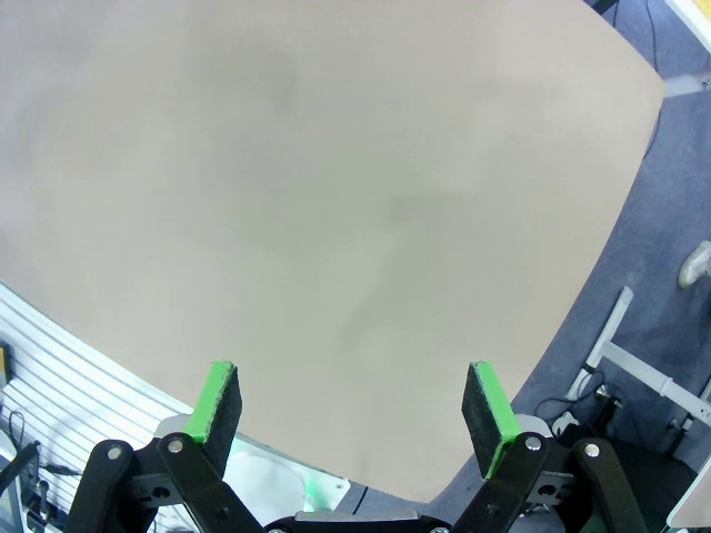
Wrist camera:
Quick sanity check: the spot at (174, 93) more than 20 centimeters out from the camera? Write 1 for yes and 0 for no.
1
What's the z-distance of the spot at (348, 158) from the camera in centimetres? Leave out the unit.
34.1
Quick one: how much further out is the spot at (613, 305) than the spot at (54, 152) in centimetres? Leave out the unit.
90.4
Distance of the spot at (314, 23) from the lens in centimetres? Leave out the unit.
31.6
